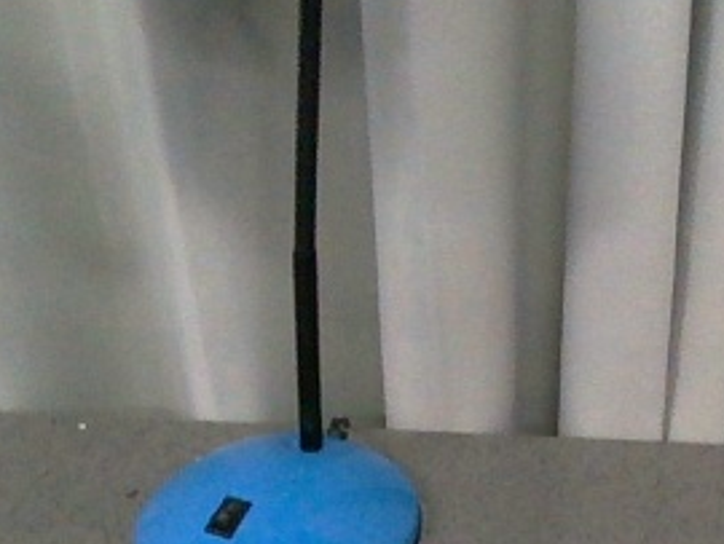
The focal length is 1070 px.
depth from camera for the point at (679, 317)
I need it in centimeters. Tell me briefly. Depth: 55.9 cm.
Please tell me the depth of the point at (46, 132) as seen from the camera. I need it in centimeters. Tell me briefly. Roughly 64.1 cm.
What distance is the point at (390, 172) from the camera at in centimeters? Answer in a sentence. It's about 56.1 cm away.
